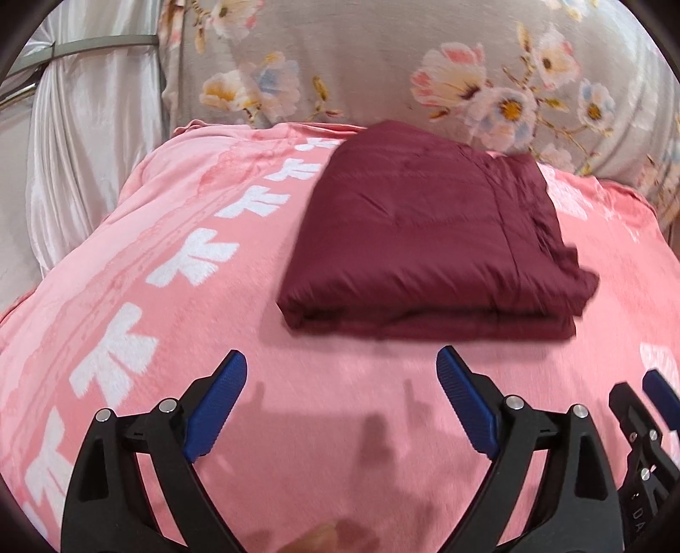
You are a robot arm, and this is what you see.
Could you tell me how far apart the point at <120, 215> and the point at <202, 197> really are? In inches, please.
7.3
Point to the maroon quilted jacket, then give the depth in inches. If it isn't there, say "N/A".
<424, 238>, 6.0 inches
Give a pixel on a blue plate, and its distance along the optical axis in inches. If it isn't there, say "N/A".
N/A
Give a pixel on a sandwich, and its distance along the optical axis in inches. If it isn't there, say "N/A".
N/A
